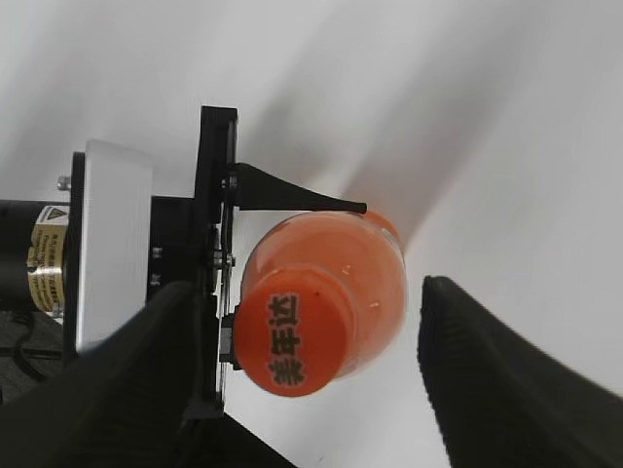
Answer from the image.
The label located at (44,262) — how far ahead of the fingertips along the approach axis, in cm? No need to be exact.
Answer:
10 cm.
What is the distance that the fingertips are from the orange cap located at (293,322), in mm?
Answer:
6 mm.
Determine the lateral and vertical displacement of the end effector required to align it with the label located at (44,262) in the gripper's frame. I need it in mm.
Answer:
Left 123 mm, down 41 mm.
